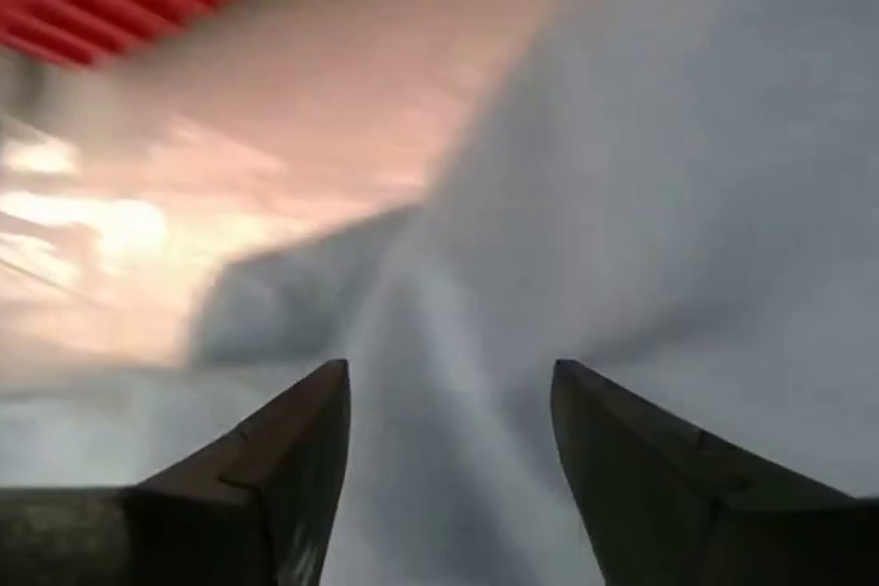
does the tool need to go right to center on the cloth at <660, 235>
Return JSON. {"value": true}
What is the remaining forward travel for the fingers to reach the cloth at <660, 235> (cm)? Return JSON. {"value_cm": 7.8}
